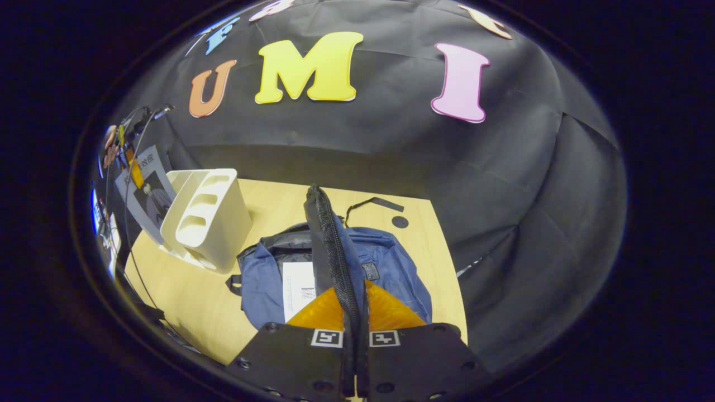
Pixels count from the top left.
Find the real distance, not the image one, between the spot at pixel (454, 297) and the spot at pixel (411, 127). Round it. Don't use digits. fifty-four centimetres
Say which is more distant from the camera: the spot at pixel (261, 239) or the spot at pixel (301, 202). the spot at pixel (301, 202)
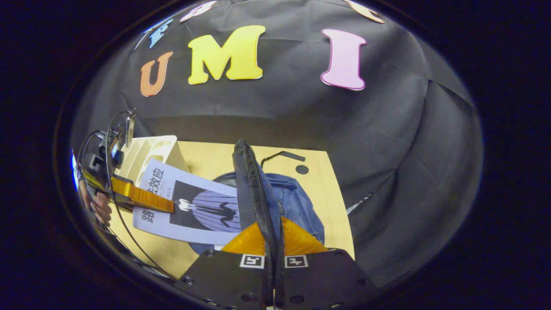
Find the real distance, not the image one, between the spot at pixel (332, 82) and the spot at pixel (325, 132). Round it. Don't use digits. twenty-six centimetres
